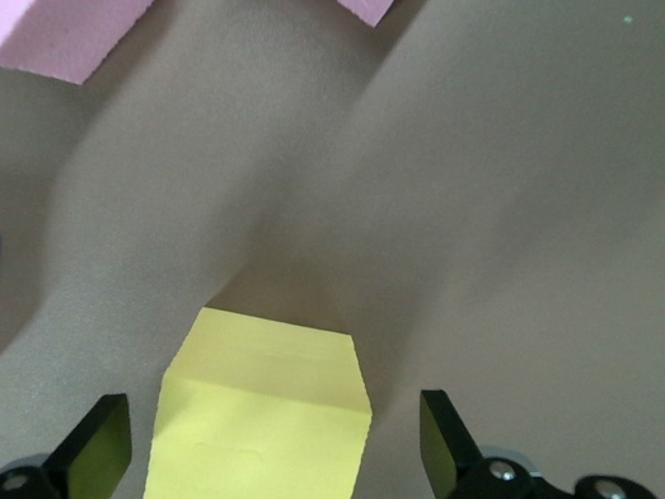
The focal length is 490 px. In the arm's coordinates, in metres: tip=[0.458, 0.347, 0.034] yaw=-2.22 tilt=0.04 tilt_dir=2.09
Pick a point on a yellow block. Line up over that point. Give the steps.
Yellow block: at (262, 424)
Going straight down, the gripper lands at: (275, 400)
Gap right in the picture ≈ -0.002 m
Gap up in the picture ≈ 0.007 m (measured in the arm's xy plane; from this camera angle, the point appears below the landing spot)
Picture right, in the arm's axes = (cos(yaw), sin(yaw)) = (cos(-2.22), sin(-2.22)) = (-0.605, -0.797)
Picture up, in the arm's axes = (-sin(yaw), cos(yaw)) = (0.797, -0.605)
Move = gap right × picture right + gap up × picture up = -0.002 × (-0.605, -0.797) + 0.007 × (0.797, -0.605) = (0.007, -0.003) m
New position = tip + move = (0.458, 0.347) + (0.007, -0.003) = (0.465, 0.344) m
Length of the move = √(0.007² + (-0.003)²) = 0.008 m
Lined up before moving (within 0.02 m)? 0.008 < 0.02, so yes
